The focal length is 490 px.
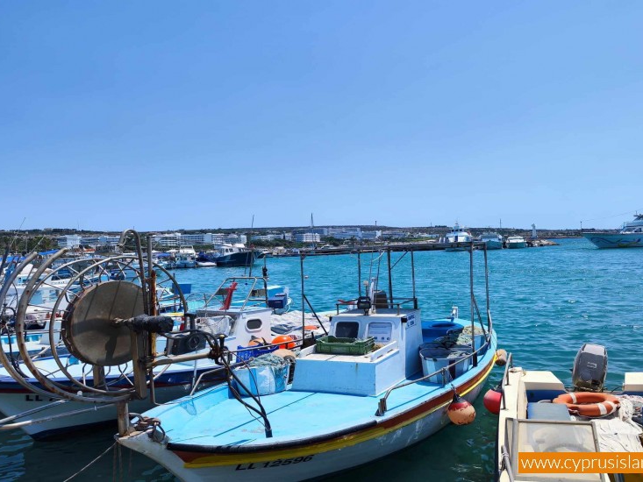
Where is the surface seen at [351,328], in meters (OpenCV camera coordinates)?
(0.73, 2.11, 11.78)

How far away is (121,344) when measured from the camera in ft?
20.5

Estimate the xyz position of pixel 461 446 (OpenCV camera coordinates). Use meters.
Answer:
(3.04, 4.46, 10.47)

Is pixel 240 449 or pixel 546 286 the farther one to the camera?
pixel 546 286

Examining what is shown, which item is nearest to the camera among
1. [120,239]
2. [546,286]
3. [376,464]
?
[120,239]

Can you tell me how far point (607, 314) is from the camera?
78.3 ft

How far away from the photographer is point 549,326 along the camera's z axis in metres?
21.8

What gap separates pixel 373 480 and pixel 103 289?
6175 millimetres

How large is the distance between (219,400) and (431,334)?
273 inches

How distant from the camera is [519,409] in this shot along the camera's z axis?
8.58 metres

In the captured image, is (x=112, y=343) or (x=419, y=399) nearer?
(x=112, y=343)

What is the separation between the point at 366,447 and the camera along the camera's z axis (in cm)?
878

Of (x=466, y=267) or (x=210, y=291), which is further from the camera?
(x=466, y=267)

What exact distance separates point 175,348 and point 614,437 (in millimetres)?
6649

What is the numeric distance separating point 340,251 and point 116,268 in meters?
6.50

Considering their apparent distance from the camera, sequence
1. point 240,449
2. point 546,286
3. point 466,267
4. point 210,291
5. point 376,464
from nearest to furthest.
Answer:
point 240,449 < point 376,464 < point 546,286 < point 210,291 < point 466,267

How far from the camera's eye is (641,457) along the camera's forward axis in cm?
645

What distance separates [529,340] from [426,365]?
10322mm

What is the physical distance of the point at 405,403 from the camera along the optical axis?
957 cm

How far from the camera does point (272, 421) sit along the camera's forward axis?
891 cm

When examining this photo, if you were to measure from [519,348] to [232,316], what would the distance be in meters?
10.9

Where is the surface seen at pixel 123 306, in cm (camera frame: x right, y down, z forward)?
(-249, 82, 626)

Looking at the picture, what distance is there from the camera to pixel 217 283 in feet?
194
